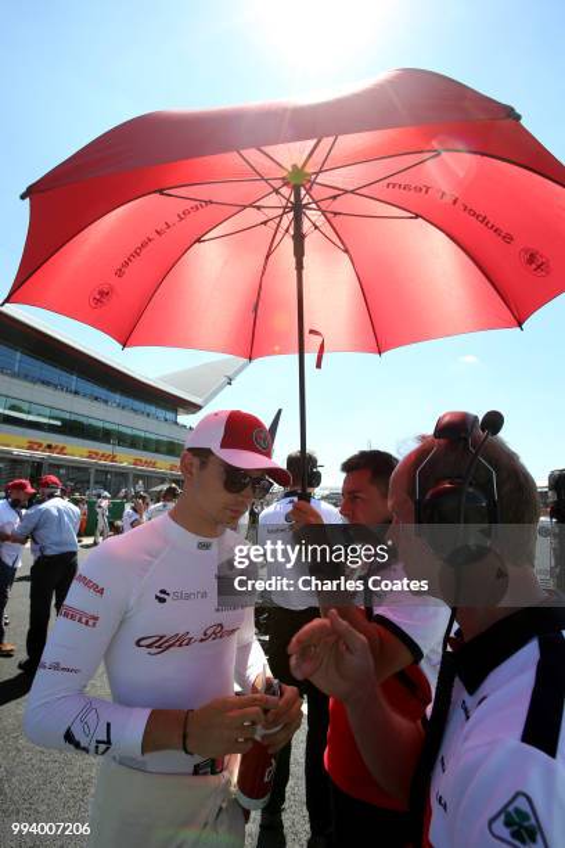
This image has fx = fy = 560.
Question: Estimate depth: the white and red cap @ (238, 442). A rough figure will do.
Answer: approximately 123 centimetres

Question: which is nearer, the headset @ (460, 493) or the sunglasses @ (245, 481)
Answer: the headset

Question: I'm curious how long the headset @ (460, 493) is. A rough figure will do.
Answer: approximately 21 centimetres

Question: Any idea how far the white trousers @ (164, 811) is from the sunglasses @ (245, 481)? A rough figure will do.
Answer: approximately 63 centimetres

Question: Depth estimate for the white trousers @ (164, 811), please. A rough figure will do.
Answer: approximately 104 centimetres

